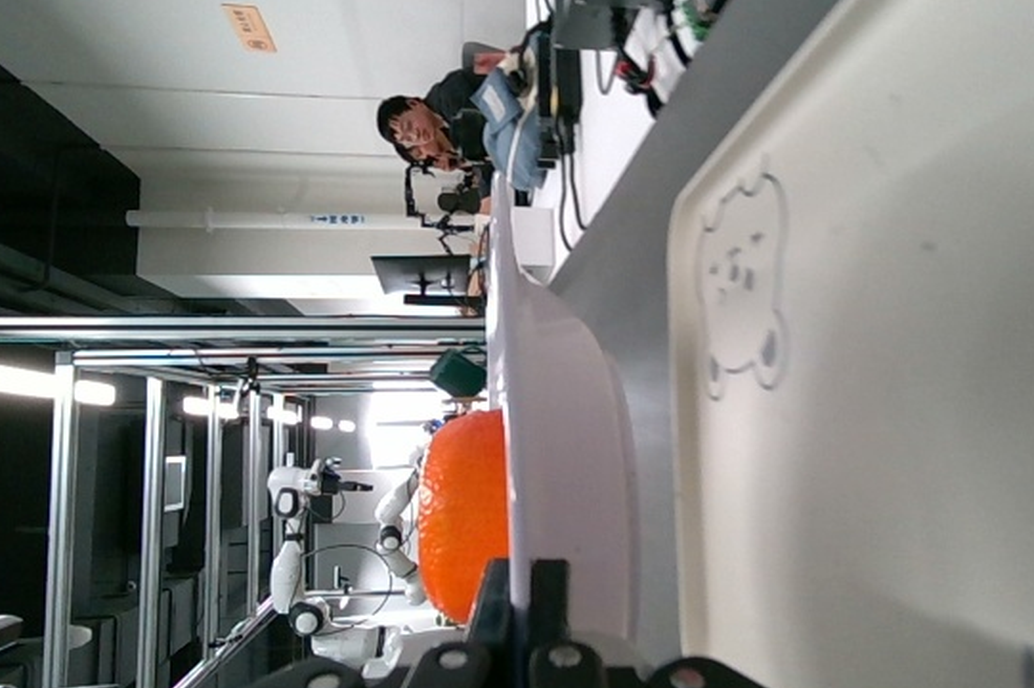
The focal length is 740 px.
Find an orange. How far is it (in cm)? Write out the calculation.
Pixel: (461, 520)
Edge pixels: (462, 417), (462, 622)
Apparent span = 622 - 417 = 205 px
Physical span ≈ 5.8 cm
Depth = focal length · physical span / apparent span = 740 · 5.8 / 205 = 20.9 cm
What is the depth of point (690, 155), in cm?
41.3
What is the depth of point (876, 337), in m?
0.221
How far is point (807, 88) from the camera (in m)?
0.266
